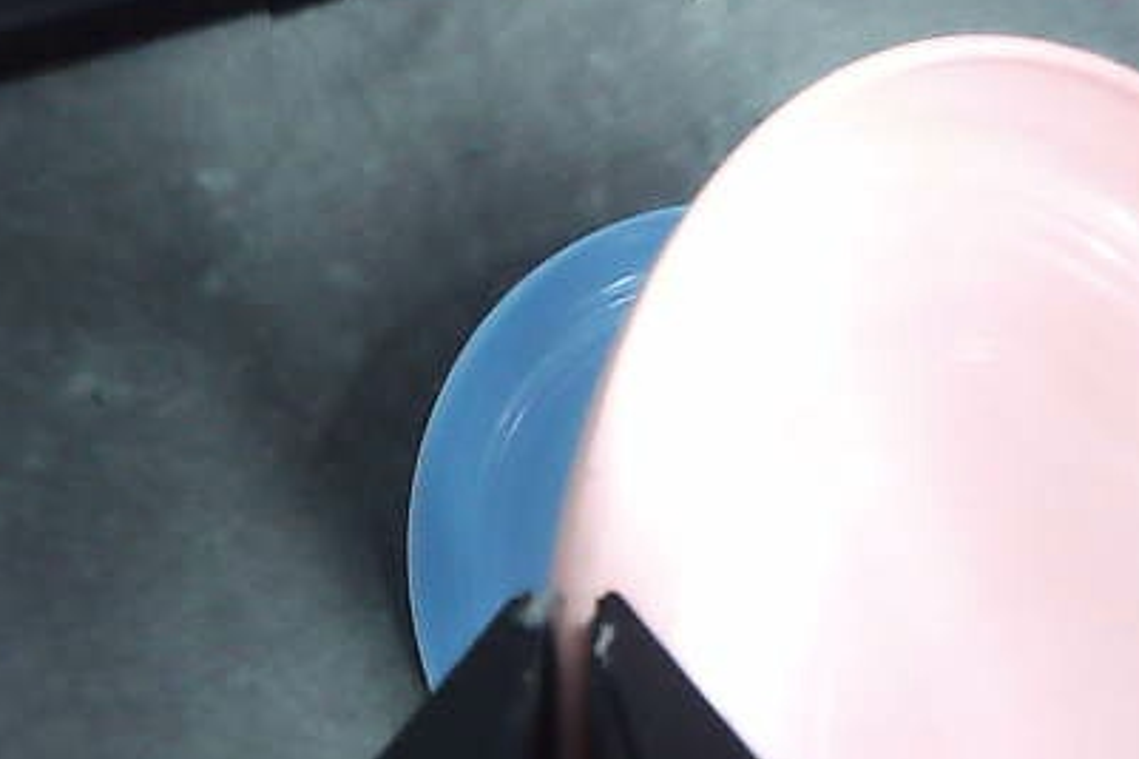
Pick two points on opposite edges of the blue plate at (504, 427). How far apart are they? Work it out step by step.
Real span ≈ 12.1 cm
Edges: (424, 675), (582, 240)
Span in the image = √((582 − 424)² + (675 − 240)²) = 463 px
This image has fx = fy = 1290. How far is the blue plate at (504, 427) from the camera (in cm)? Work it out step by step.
Depth = focal length × real span / span in the image = 1290 × 12.1 / 463 = 33.7 cm
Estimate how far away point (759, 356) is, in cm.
15.5
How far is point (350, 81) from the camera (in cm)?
38.0
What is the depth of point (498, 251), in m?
0.372
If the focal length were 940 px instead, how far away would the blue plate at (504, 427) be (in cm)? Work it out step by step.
Depth = focal length × real span / span in the image = 940 × 12.1 / 463 = 24.6 cm
